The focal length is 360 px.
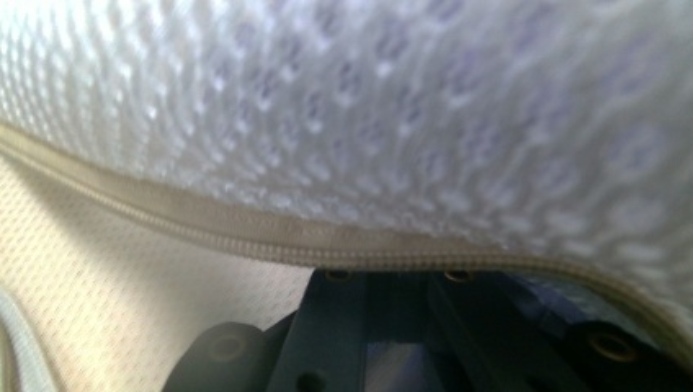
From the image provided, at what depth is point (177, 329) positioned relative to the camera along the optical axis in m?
0.10

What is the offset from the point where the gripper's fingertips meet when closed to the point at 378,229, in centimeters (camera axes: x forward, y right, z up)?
(-4.6, -0.3, 0.0)

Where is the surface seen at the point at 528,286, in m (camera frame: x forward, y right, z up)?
(0.071, 0.037, -0.018)

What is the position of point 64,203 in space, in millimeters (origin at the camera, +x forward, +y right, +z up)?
(125, -100, -3)

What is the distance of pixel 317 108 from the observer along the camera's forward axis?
5.3 cm

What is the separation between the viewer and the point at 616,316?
2.55 inches

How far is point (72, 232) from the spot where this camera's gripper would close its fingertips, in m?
0.10

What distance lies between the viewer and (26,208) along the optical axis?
0.12m

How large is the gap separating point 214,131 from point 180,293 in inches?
2.49

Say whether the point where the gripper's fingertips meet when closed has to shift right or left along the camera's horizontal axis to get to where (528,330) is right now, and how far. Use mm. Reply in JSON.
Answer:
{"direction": "right", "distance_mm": 21}

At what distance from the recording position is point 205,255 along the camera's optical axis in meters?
0.11

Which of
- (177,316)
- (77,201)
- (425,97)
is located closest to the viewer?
(425,97)

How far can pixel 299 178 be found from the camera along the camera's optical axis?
61 millimetres

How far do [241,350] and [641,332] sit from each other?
6.8 centimetres

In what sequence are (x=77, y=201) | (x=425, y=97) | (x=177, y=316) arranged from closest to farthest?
(x=425, y=97) < (x=177, y=316) < (x=77, y=201)

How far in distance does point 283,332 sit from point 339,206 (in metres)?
0.02

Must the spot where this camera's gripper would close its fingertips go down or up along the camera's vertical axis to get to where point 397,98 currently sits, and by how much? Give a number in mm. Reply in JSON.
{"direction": "up", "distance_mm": 20}

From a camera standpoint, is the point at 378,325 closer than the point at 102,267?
Yes

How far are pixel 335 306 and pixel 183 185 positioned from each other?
0.131 ft

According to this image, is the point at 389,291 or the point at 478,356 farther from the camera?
the point at 389,291

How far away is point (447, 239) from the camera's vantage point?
0.06 m

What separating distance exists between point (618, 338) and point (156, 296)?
110 millimetres

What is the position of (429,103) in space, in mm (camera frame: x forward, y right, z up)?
(49, 11, 13)

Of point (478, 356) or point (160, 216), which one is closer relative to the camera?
point (478, 356)

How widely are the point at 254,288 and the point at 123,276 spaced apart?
0.138ft

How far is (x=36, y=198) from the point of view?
4.89 inches

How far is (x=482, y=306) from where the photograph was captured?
6.3 centimetres
